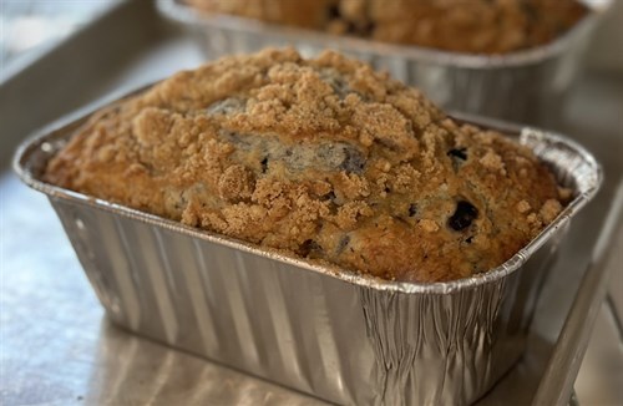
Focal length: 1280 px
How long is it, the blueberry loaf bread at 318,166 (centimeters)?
~17.5 cm
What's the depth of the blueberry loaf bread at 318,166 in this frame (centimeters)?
~45.4 cm
